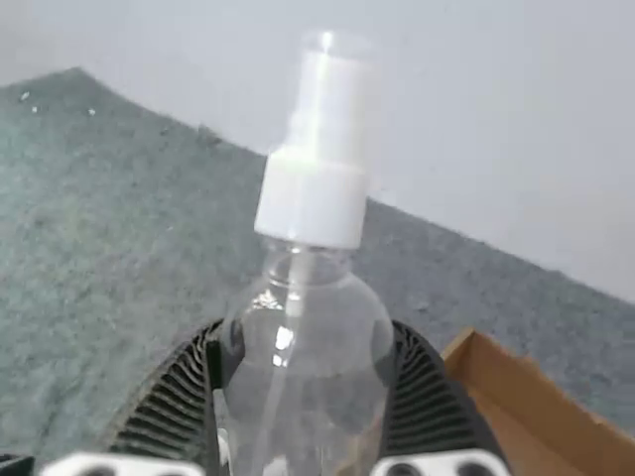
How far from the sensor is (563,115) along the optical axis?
16.96 inches

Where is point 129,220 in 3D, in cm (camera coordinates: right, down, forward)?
(-20.7, -1.9, 47.2)

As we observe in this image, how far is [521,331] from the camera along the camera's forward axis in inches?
17.07

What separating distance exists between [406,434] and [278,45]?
1.748 ft

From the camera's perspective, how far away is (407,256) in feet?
1.63

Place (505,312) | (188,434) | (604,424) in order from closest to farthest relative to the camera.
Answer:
(188,434) → (604,424) → (505,312)

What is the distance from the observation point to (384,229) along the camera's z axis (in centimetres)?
52.6

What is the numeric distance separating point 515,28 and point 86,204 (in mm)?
468

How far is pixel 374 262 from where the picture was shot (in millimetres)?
482

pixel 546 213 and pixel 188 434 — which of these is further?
pixel 546 213

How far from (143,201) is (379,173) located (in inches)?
11.30

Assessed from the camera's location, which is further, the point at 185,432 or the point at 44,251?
the point at 44,251

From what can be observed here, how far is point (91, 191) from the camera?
0.51 meters

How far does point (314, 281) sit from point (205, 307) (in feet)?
1.01

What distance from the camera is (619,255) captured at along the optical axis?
47.9cm

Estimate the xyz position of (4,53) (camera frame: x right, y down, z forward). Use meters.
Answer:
(-0.572, -0.331, 0.789)

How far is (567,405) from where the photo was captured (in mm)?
328
